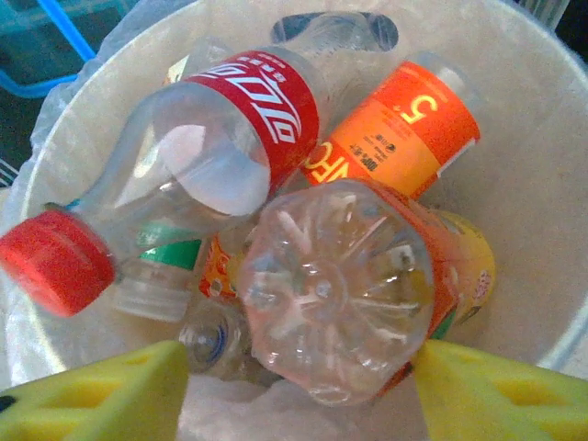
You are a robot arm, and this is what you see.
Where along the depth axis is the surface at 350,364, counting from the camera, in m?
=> ~0.086 m.
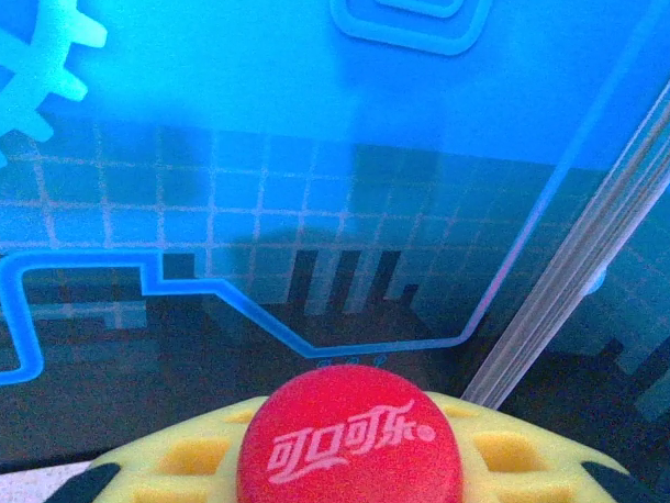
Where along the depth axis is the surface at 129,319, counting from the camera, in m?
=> ~0.384 m.
